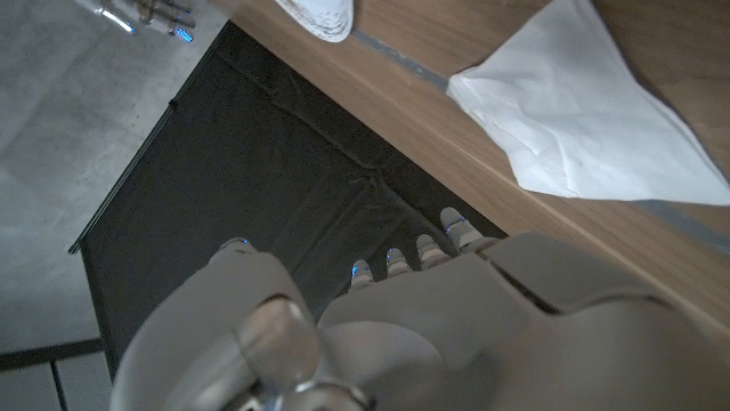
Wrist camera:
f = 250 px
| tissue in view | Yes. |
